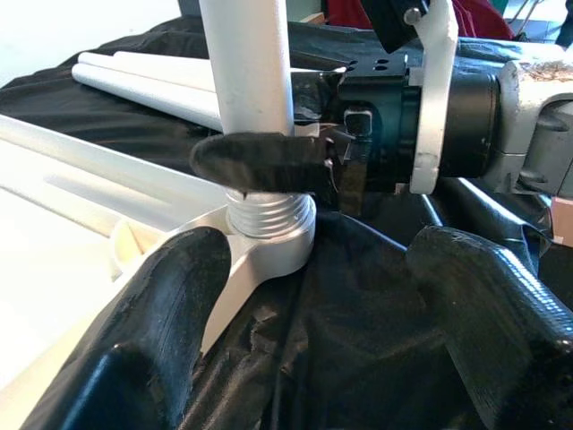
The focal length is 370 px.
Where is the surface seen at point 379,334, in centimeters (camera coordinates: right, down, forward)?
(4.0, 5.4, 16.5)

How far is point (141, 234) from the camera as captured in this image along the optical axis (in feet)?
0.672

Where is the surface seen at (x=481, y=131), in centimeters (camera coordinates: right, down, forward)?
(7.9, -3.5, 15.1)

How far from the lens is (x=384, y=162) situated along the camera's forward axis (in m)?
0.161

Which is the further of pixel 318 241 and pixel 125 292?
pixel 318 241

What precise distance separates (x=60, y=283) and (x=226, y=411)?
0.123 metres

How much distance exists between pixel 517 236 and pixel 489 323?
0.485ft

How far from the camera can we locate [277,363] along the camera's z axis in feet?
0.521

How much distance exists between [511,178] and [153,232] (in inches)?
7.03

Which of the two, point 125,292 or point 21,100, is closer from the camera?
point 125,292

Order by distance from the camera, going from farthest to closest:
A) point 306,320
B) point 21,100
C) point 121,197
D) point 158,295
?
1. point 21,100
2. point 121,197
3. point 306,320
4. point 158,295

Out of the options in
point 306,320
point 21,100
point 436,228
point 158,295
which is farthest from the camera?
point 21,100

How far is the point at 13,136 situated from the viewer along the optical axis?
0.305 m

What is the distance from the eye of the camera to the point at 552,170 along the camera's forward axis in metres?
0.148

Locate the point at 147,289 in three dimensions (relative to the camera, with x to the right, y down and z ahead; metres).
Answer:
(-0.027, 0.014, 0.067)

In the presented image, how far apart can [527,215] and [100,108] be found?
1.295ft

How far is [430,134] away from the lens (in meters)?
0.150

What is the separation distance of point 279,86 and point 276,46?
1.5 cm

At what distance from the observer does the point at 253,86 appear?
0.145 metres

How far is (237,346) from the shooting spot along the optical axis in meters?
0.166

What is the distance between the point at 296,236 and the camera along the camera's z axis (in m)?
0.182

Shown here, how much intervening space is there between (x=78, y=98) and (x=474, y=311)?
0.453 m

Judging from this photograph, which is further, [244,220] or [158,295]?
[244,220]
